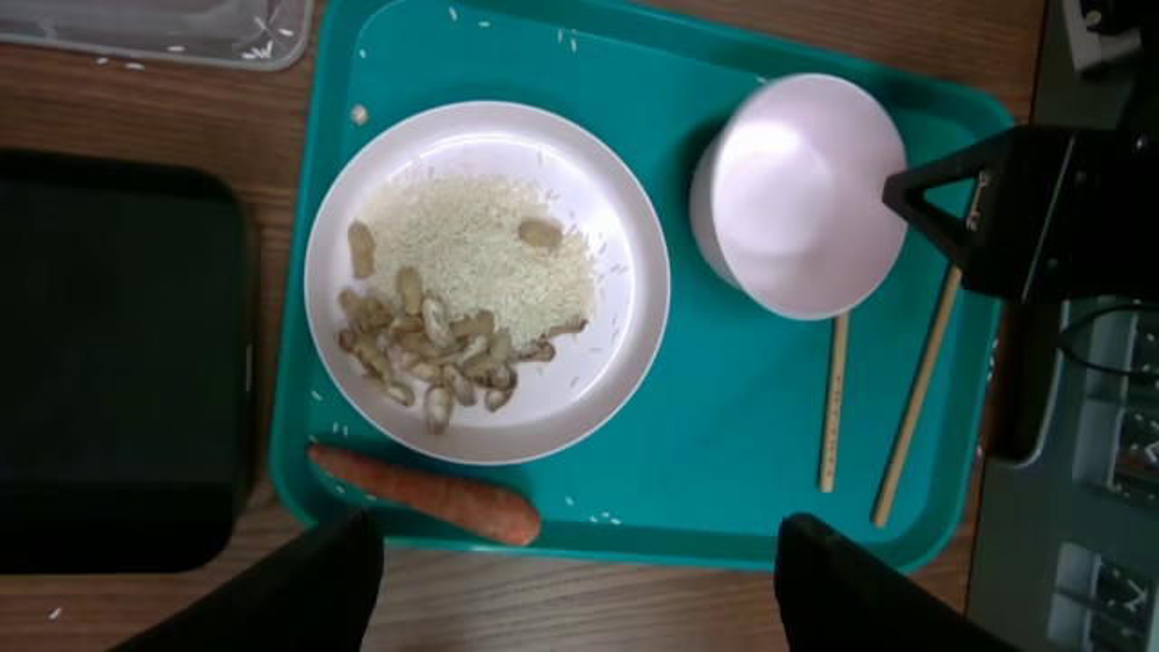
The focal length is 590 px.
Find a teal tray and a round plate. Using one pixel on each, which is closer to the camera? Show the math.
Teal tray: at (694, 469), depth ≈ 35.1 cm
Round plate: at (504, 138), depth ≈ 30.7 cm
Depths: 30.7 < 35.1
Answer: round plate
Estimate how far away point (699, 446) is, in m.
0.351
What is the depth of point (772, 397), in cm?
35.7
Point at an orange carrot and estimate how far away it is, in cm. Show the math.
Pixel: (477, 506)
Edge pixels: (308, 450), (540, 527)
Size in the image = √((540 − 308)² + (527 − 450)²) = 244 px
Real size ≈ 12.7 cm
Depth = focal length × real size / size in the image = 590 × 12.7 / 244 = 30.7 cm
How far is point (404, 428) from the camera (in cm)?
30.8
